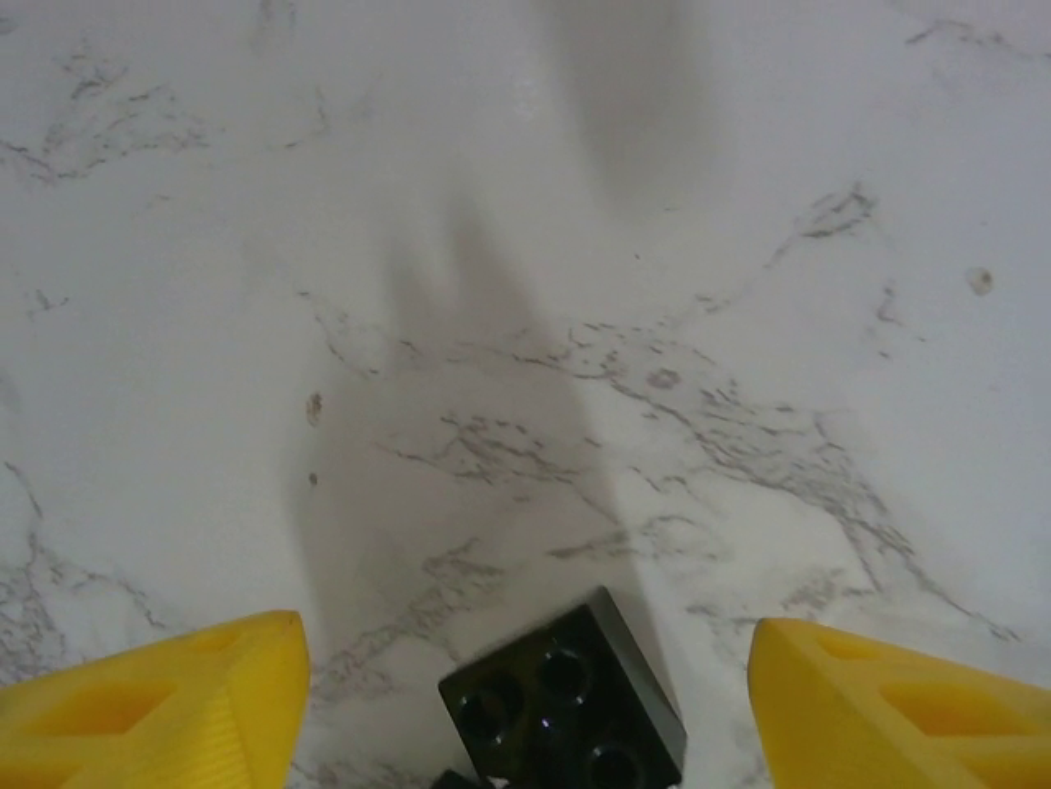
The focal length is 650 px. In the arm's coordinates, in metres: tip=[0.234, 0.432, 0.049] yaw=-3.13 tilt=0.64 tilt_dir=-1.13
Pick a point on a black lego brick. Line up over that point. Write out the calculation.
Black lego brick: pixel (564, 707)
Where the gripper would land: (557, 628)
Offset right in the picture ≈ 0.001 m
Offset up in the picture ≈ -0.013 m
Picture right, in the arm's axes = (cos(yaw), sin(yaw)) = (cos(-3.13), sin(-3.13)) = (-1.000, -0.012)
Picture up, in the arm's axes = (-sin(yaw), cos(yaw)) = (0.012, -1.000)
Move = offset right × picture right + offset up × picture up = 0.001 × (-1.000, -0.012) + (-0.013) × (0.012, -1.000) = (-0.001, 0.013) m
Goal = tip + move = (0.234, 0.432) + (-0.001, 0.013) = (0.233, 0.445) m
Length of the move = √((-0.001)² + 0.013²) = 0.013 m
Lined up before the move (within 0.02 m)? 0.013 < 0.02, so yes
